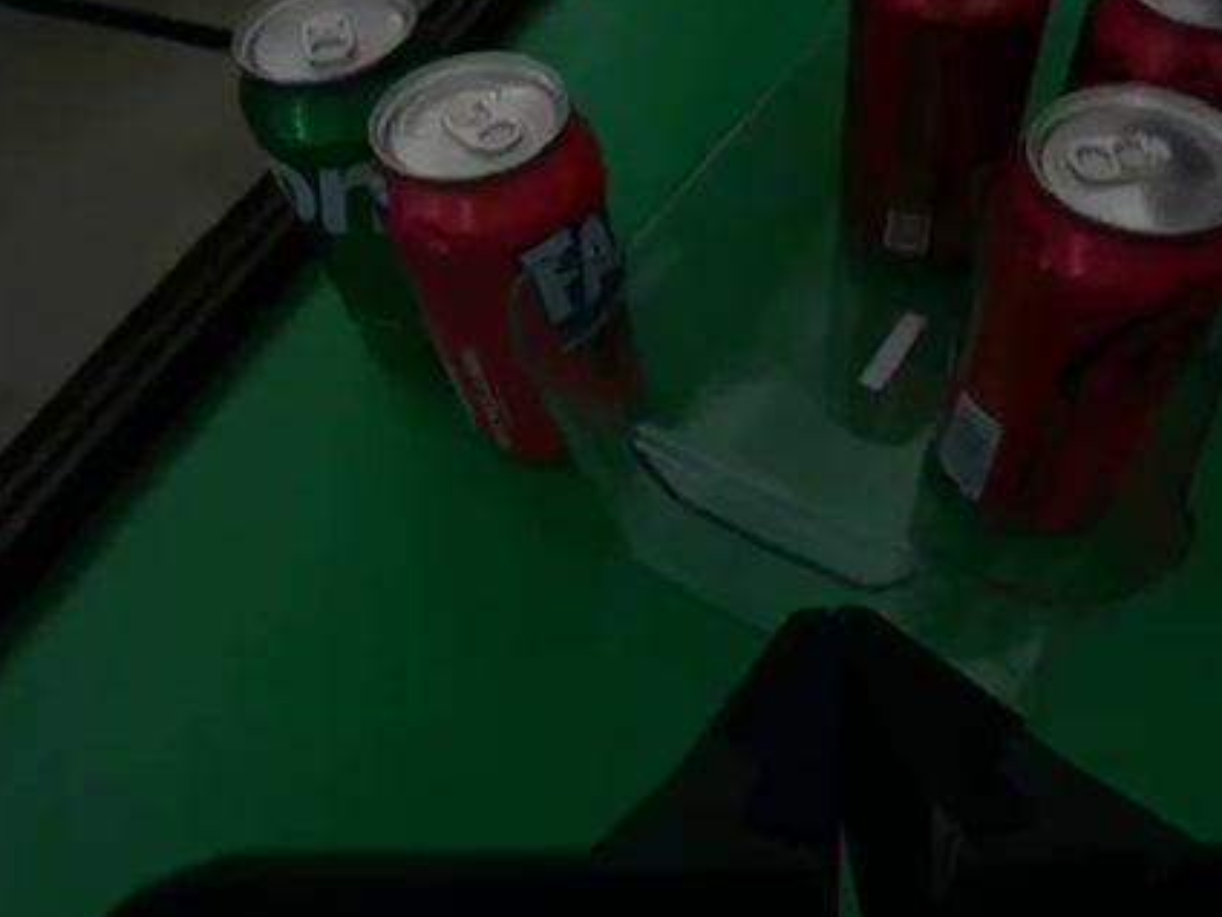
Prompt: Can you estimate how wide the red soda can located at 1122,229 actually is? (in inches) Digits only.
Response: 2.2

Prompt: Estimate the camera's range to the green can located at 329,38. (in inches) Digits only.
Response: 10.8

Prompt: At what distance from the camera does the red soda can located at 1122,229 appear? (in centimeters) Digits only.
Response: 21.3

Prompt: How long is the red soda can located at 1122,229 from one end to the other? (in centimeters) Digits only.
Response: 13.3

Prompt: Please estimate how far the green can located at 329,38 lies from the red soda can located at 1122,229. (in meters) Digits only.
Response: 0.230

